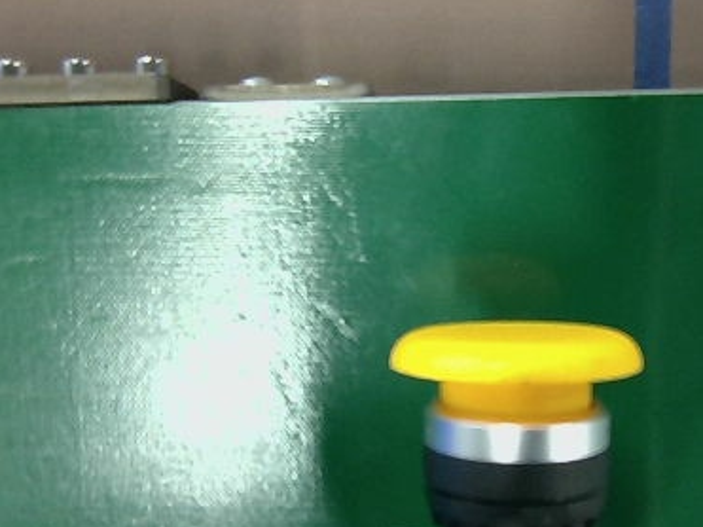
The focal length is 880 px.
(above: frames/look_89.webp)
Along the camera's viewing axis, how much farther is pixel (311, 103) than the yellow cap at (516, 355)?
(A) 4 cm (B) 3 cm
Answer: (A)
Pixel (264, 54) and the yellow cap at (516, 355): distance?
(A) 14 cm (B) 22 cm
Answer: (A)
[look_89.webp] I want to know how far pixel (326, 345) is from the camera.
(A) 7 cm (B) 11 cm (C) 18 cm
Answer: (C)
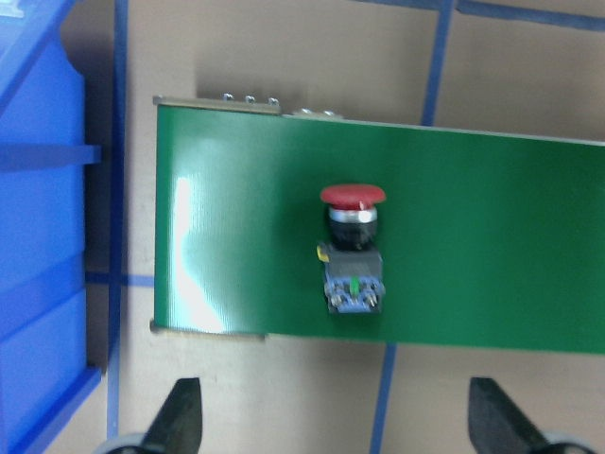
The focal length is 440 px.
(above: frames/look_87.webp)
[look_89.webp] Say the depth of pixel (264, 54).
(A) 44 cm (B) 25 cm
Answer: (B)
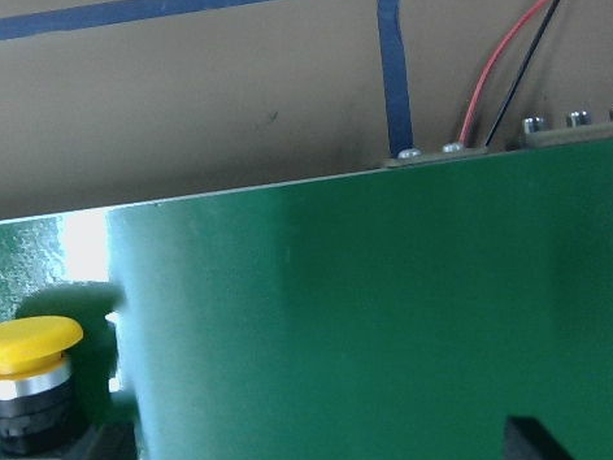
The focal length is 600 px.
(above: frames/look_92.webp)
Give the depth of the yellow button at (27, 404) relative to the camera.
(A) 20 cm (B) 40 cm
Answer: (A)
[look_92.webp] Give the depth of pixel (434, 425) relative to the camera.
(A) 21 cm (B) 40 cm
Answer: (A)
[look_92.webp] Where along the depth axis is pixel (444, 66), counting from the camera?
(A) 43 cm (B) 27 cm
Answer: (B)
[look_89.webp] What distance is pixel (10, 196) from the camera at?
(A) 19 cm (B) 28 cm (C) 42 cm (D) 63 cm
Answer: (A)
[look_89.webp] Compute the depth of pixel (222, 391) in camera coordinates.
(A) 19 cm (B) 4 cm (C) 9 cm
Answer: (A)
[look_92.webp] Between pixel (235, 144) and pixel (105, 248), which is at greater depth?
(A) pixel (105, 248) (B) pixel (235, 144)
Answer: (B)
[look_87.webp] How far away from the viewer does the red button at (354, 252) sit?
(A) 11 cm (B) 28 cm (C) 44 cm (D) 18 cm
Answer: (B)
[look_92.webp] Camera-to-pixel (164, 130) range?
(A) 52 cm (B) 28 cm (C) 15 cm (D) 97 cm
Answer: (B)
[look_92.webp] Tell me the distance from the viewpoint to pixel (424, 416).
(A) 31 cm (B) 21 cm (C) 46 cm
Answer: (B)
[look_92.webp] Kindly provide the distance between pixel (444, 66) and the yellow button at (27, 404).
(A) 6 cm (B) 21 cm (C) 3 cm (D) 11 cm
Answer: (B)
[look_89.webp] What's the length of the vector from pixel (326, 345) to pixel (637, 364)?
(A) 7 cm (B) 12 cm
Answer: (A)
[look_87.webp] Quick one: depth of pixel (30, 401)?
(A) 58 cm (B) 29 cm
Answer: (B)
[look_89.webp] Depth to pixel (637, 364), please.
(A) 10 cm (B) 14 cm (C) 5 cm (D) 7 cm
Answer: (B)
